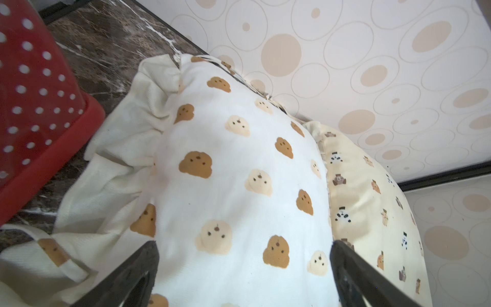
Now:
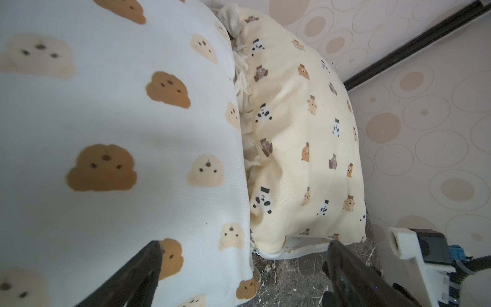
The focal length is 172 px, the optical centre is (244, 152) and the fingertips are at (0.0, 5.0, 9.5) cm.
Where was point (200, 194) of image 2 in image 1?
[313, 280]
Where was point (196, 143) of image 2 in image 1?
[315, 241]
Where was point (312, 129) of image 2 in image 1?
[385, 239]
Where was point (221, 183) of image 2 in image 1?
[325, 274]
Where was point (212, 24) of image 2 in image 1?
[315, 147]
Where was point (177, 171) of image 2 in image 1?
[304, 260]
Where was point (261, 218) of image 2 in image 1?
out of view
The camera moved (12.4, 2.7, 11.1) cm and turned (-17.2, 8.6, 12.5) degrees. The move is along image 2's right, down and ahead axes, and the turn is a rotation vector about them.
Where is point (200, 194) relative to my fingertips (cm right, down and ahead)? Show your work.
Match in image 1: (313, 280)
Lens distortion: small
With the camera's turn undone = (313, 280) rotated by (17.2, -8.6, -12.5) degrees = (293, 198)
Disparity in x = 293 - 200 = 93 px
Pixels from centre = 293 - 244 = 49 px
Depth = (focal length · move right - pixels from centre · move ahead) / disparity = (172 · 12.4 - 49 · 11.1) / 93 = (2132.8 - 543.9) / 93 = 1588.9 / 93 = 17.1 cm
Right of the camera ≈ -4.4 cm
Down from the camera ≈ 3.8 cm
Offset = (right, down, depth) - fingertips = (-4.4, 3.8, 17.1) - (0.0, 5.0, 9.5) = (-4.4, -1.2, 7.6) cm
Would closing now pinch that exact spot? no
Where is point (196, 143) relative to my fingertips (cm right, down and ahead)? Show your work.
Match in image 1: (315, 241)
Lens distortion: small
With the camera's turn undone = (315, 241) rotated by (17.2, -8.6, -12.5) degrees = (292, 168)
Disparity in x = 292 - 196 = 96 px
Pixels from centre = 292 - 244 = 48 px
Depth = (focal length · move right - pixels from centre · move ahead) / disparity = (172 · 12.4 - 48 · 11.1) / 96 = (2132.8 - 532.8) / 96 = 1600 / 96 = 16.7 cm
Right of the camera = (x - centre x) · depth / focal length = (196 - 244) · 16.7 / 172 = -4.7 cm
Down from the camera = (y - centre y) · depth / focal length = (143 - 152) · 16.7 / 172 = -0.9 cm
Offset = (right, down, depth) - fingertips = (-4.7, -0.9, 16.7) - (0.0, 5.0, 9.5) = (-4.7, -5.9, 7.2) cm
Would closing now pinch that exact spot? no
